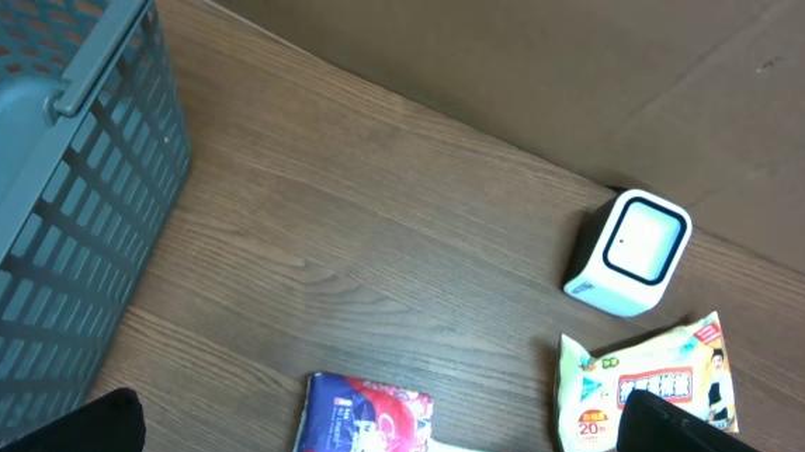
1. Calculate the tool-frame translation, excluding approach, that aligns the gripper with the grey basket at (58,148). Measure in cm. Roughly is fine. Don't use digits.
Seventeen centimetres left, then one centimetre up
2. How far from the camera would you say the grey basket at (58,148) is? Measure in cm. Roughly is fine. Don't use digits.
Twenty-five centimetres
